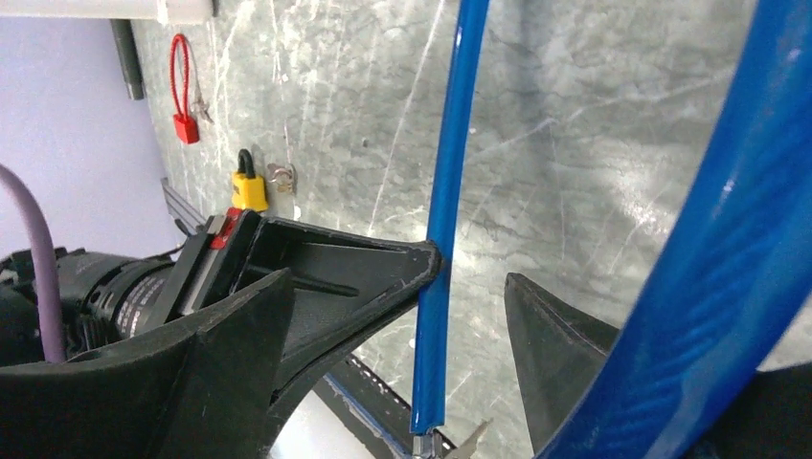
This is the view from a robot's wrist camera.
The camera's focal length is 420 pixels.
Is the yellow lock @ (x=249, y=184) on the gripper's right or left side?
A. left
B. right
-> A
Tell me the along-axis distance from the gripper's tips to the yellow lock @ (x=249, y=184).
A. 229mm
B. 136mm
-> A
